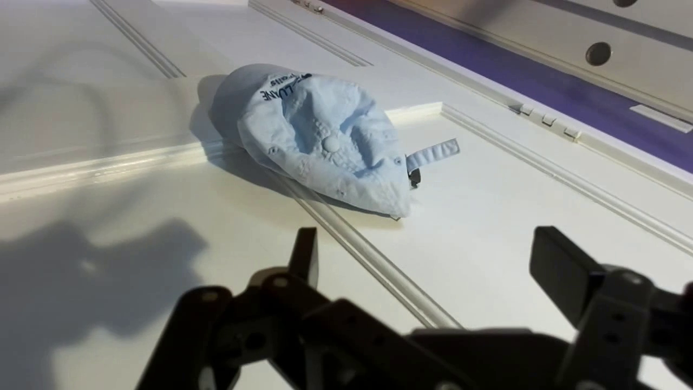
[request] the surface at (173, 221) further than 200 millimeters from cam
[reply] yes
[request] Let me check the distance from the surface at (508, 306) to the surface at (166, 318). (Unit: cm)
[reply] approximately 26.0 centimeters
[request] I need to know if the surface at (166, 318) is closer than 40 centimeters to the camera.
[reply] yes
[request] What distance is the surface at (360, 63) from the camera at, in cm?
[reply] approximately 74.4 centimeters
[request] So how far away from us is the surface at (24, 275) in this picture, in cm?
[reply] approximately 26.1 centimeters
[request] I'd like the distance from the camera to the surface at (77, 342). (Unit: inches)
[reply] approximately 9.3 inches
